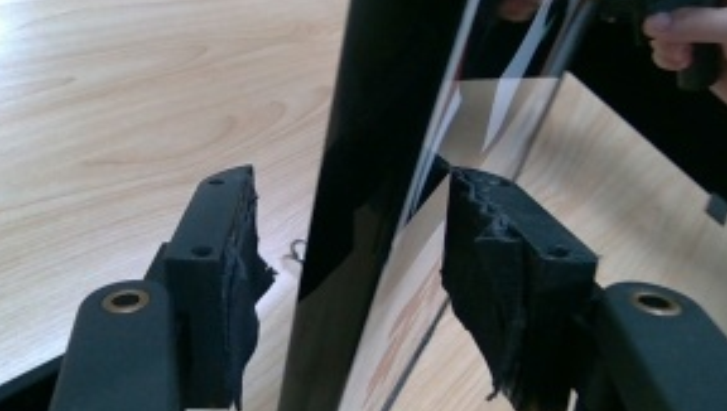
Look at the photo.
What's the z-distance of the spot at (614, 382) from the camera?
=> 68 mm.
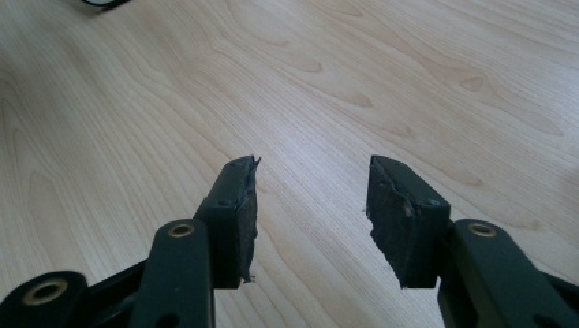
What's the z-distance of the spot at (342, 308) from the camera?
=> 155 mm.
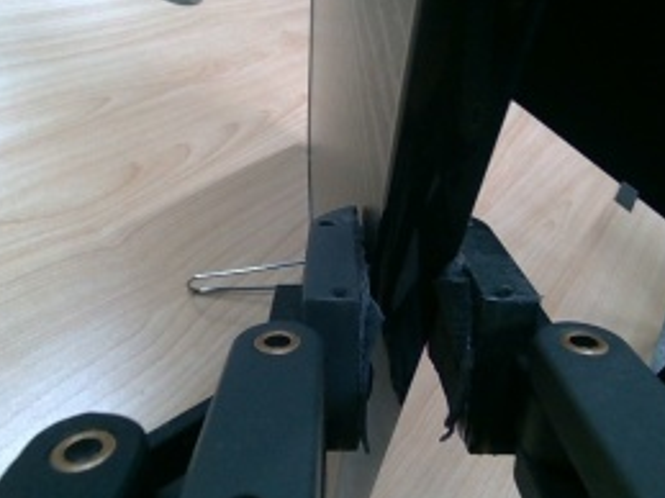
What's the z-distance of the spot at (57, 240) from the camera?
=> 307 mm.
